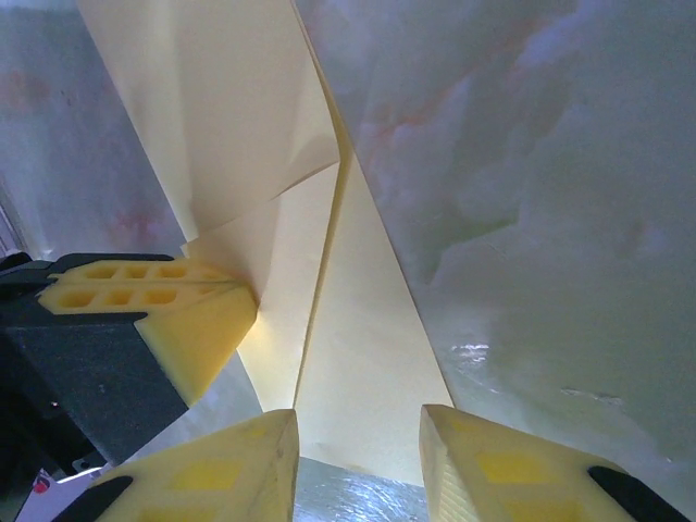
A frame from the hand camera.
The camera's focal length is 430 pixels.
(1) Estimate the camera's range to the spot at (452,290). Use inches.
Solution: Approximately 3.8 in
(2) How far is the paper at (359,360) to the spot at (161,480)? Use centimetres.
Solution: Approximately 7.1 cm
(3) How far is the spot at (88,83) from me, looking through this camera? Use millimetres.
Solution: Approximately 185 mm
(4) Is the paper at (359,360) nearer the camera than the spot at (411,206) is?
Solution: No
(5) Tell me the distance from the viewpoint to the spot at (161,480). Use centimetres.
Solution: Approximately 6.4 cm
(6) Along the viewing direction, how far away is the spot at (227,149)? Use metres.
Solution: Approximately 0.135 m
